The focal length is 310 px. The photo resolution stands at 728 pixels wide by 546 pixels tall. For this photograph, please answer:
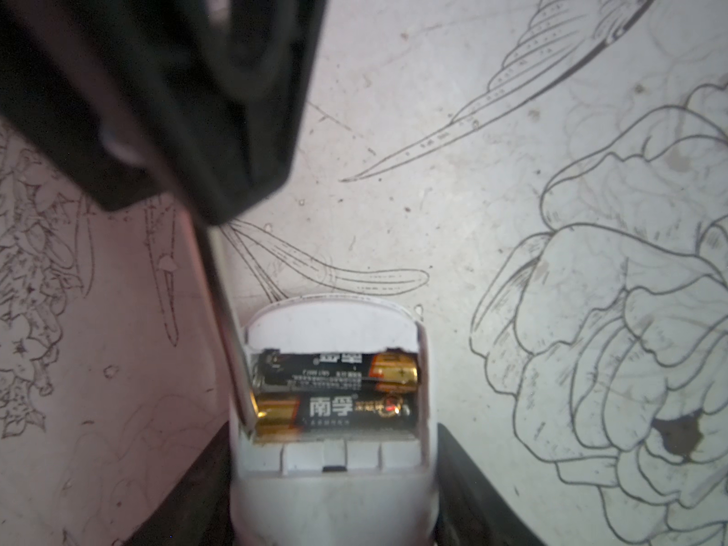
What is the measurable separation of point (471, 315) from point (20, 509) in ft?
0.511

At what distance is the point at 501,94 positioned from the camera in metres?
0.102

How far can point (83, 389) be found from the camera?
0.090m

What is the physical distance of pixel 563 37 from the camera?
104 mm

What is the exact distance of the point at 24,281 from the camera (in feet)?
0.289

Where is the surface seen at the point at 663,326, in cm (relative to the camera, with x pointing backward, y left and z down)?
(-10.8, -9.4, 1.6)

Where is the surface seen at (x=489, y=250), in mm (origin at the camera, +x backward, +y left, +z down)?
(-102, -39, -7)

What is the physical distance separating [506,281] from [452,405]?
4.1 cm

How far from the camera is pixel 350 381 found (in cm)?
8.4

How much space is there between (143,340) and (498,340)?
11.3 cm

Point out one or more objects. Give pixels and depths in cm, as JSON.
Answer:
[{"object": "white remote control", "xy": [329, 501], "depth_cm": 8.0}]

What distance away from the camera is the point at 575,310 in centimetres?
10.5

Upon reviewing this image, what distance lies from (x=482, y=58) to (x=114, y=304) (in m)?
0.139

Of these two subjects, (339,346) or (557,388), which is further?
(557,388)

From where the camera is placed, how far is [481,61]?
0.102 m

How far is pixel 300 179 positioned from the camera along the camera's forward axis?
0.097 metres
